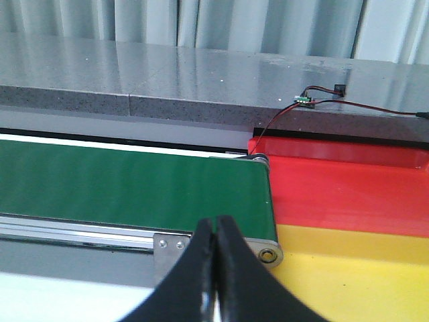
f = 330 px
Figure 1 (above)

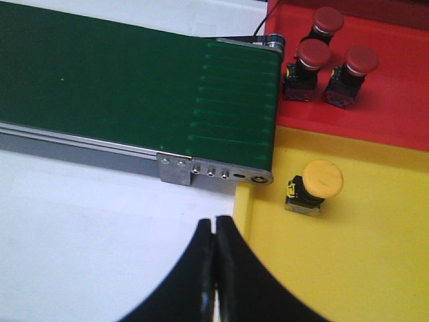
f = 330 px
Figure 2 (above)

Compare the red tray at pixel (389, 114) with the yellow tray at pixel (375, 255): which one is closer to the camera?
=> yellow tray
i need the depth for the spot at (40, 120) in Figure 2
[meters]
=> 0.314
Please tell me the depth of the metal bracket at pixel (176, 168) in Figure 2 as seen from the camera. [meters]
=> 0.333
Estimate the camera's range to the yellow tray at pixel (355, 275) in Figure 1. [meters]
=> 0.349
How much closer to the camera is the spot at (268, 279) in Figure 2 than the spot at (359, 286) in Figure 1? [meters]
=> 0.260
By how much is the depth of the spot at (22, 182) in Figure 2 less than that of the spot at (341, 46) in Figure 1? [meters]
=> 0.765
